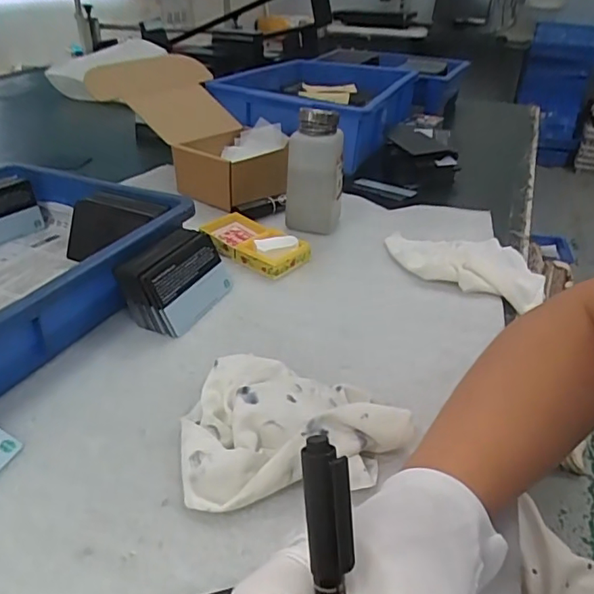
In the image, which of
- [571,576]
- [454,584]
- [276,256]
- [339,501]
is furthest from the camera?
[276,256]

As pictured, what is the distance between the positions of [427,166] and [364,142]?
5.86 inches

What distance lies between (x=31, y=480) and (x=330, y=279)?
0.290 metres

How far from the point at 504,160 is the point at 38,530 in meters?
0.930

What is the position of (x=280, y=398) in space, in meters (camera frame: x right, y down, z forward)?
(-0.010, 0.062, 0.320)

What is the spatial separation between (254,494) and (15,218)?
0.393 meters

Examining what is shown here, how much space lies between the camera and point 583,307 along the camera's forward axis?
0.323 m

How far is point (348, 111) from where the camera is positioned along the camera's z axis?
668 millimetres

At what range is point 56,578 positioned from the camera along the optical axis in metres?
0.252

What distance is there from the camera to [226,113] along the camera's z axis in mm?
674

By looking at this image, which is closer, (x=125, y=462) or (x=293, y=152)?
(x=125, y=462)

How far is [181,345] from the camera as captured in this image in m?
0.402

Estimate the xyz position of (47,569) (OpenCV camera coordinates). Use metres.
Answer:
(-0.122, 0.133, 0.255)

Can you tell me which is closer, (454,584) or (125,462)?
(454,584)

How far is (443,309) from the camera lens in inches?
17.87

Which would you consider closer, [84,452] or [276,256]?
[84,452]

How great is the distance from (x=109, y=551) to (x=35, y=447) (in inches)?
3.52

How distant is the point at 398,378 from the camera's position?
1.262ft

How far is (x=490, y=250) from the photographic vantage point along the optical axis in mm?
560

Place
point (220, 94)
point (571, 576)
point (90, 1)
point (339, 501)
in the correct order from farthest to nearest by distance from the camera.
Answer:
point (90, 1) → point (220, 94) → point (571, 576) → point (339, 501)

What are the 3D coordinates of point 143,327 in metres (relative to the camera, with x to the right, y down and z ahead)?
(-0.123, 0.025, 0.418)

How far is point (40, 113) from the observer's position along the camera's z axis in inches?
38.22

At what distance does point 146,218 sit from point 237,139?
0.255 m
